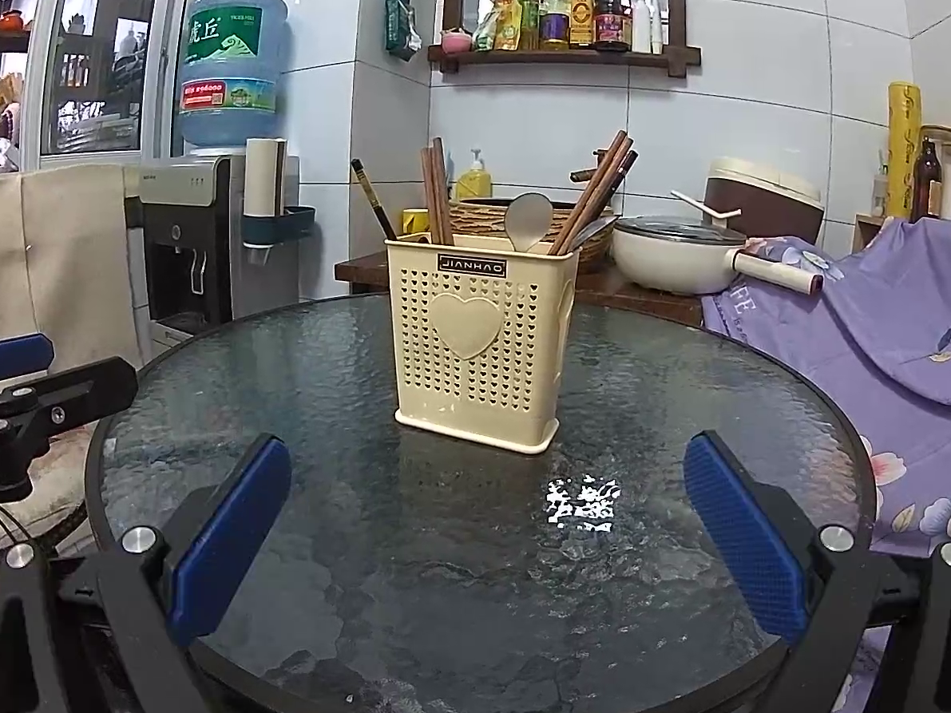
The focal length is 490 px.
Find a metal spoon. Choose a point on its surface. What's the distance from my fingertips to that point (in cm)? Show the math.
Where the fingertips would meet: pixel (488, 428), depth: about 12.9 cm
Metal spoon: pixel (527, 218), depth: about 35.0 cm
Forward = object depth - fingertip depth = 35.0 - 12.9 = 22.1 cm
Right of the fingertips: about 2.9 cm
Down from the fingertips: about -9.0 cm
Distance = sqrt(forward^2 + right^2 + down^2) = sqrt(22.1^2 + 2.9^2 + (-9.0)^2) = 24.0 cm
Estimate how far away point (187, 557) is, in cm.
6.4
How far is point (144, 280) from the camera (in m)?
1.053
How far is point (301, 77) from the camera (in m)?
1.103
